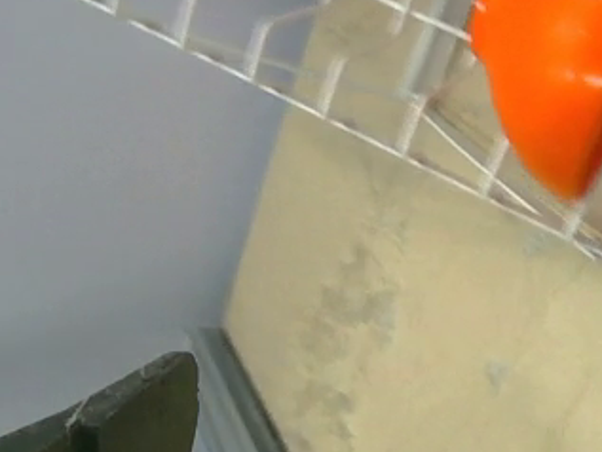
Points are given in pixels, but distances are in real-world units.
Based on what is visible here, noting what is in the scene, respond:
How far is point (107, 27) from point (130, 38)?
0.058ft

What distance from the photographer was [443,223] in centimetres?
41.7

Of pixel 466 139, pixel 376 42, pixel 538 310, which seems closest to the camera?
pixel 538 310

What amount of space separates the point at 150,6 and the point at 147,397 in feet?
1.732

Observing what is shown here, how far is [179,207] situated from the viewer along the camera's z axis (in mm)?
682

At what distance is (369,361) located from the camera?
468mm

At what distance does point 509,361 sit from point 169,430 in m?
0.253

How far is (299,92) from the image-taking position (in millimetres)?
623

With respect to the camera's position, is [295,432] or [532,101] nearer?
[532,101]

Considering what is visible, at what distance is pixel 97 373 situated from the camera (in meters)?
0.729

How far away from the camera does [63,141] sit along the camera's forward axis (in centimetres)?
62.8

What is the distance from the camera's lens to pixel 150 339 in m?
0.729

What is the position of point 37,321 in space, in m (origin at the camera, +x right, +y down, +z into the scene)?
(-0.226, 0.085, 0.686)

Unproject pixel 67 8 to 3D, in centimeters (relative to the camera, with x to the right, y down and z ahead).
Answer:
(-16.7, -15.7, 58.9)

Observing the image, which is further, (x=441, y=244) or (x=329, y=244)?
(x=329, y=244)

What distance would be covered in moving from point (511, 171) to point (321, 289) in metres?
0.206

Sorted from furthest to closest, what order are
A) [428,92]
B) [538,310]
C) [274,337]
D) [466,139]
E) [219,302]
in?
[219,302], [274,337], [428,92], [466,139], [538,310]

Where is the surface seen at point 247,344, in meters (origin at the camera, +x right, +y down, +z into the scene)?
(-0.045, 0.103, 0.654)

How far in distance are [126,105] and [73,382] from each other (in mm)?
269

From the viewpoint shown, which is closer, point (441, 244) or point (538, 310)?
point (538, 310)

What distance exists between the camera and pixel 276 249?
62.4 centimetres

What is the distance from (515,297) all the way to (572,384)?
5.6 centimetres

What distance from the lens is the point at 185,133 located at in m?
0.655
